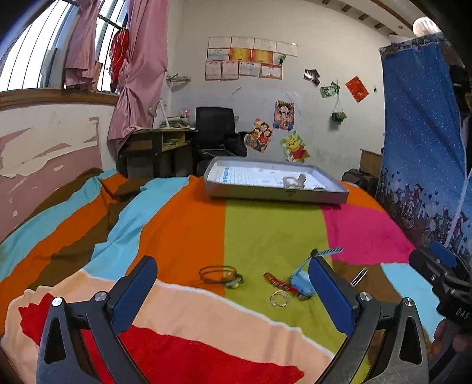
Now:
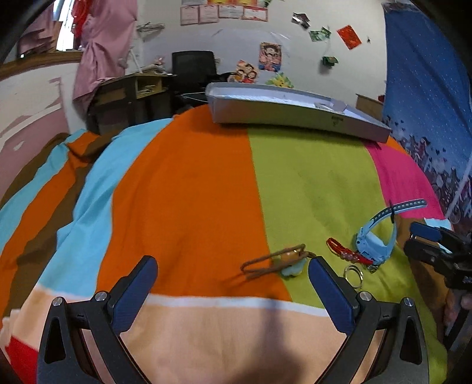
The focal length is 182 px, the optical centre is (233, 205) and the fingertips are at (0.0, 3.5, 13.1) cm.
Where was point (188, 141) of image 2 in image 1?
[188, 208]
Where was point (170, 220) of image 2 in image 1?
[171, 250]
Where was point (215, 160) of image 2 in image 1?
[202, 221]
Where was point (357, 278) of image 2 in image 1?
[284, 301]
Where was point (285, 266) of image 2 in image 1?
[228, 281]
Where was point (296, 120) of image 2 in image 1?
[262, 195]
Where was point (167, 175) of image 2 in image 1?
[174, 226]
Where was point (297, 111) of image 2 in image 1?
[261, 190]
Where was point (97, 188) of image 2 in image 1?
[129, 225]
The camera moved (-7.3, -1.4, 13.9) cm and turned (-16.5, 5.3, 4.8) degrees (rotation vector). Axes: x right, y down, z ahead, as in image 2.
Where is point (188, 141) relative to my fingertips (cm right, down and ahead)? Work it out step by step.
Same point in image 1: (188, 208)
Lens distortion: too large to triangulate
Depth by eye ≈ 21.7 cm
Right of the camera ≈ -5.8 cm
Down from the camera ≈ -8.1 cm
From the fingertips = (right, down, depth) - fingertips = (-5.8, -8.1, 21.7) - (0.0, 3.5, 13.1) = (-5.8, -11.6, 8.6) cm
If I closed now, would that point be between the fingertips? no
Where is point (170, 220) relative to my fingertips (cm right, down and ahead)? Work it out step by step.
Same point in image 1: (171, 250)
Lens distortion: too large to triangulate
Depth by eye ≈ 15.4 cm
Right of the camera ≈ -5.5 cm
Down from the camera ≈ 1.3 cm
From the fingertips = (right, down, depth) - fingertips = (-5.5, 1.3, 15.4) - (0.0, 3.5, 13.1) = (-5.5, -2.2, 2.3) cm
If I closed now, would that point be between the fingertips? no
